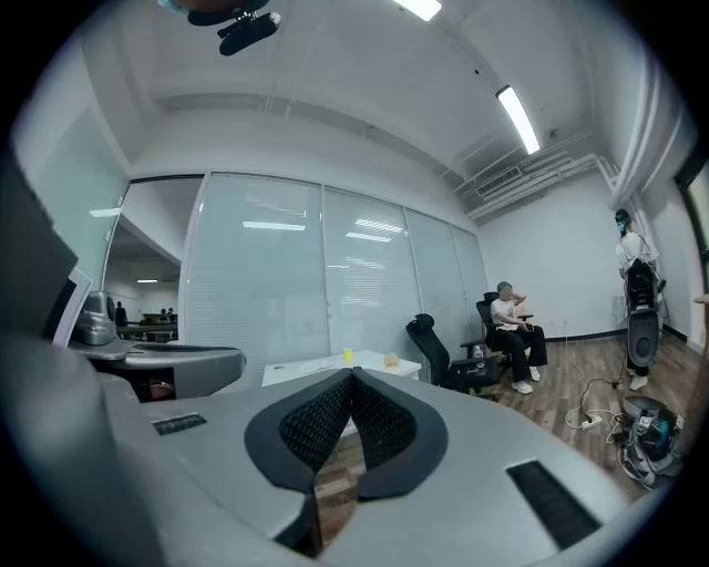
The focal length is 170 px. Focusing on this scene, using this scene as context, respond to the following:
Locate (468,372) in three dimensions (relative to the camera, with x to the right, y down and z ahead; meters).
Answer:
(0.912, 0.723, 1.090)

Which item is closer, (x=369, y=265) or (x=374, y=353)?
(x=374, y=353)

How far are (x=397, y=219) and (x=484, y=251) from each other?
7.604ft

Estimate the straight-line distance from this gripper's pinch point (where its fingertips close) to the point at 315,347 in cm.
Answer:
119.0

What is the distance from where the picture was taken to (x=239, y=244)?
3.504ft

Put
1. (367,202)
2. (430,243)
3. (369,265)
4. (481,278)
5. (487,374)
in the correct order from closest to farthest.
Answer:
(487,374) < (369,265) < (367,202) < (430,243) < (481,278)

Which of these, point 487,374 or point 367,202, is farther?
point 367,202

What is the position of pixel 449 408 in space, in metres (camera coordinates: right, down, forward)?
(0.043, 0.057, 0.059)

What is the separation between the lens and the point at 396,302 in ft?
5.259

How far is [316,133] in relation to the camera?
1.622m

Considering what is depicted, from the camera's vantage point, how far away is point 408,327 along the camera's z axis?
1.401m

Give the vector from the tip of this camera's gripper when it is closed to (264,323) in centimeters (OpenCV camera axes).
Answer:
(-61.4, 23.2, 94.6)

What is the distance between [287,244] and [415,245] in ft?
4.752

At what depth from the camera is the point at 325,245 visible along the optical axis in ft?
4.541

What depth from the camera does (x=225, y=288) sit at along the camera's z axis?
97.3 cm

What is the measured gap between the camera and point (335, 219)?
1.483 m

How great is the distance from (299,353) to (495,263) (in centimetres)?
355.7

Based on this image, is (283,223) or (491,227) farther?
(491,227)

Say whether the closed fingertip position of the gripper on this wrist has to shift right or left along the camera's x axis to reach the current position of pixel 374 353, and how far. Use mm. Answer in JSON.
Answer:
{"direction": "right", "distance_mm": 157}

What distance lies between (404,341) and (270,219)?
1.635 metres

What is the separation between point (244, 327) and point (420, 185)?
2881mm

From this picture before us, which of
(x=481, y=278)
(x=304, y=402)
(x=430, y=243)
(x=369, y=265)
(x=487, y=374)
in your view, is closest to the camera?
(x=304, y=402)

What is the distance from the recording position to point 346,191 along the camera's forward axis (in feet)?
5.300

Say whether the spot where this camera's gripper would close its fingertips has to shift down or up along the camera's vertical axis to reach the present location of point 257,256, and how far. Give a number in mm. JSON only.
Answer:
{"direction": "up", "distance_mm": 246}

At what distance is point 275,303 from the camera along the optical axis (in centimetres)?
111.4

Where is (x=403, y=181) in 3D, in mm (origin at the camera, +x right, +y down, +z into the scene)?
(713, -1466, 2135)

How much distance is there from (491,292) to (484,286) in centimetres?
103.1
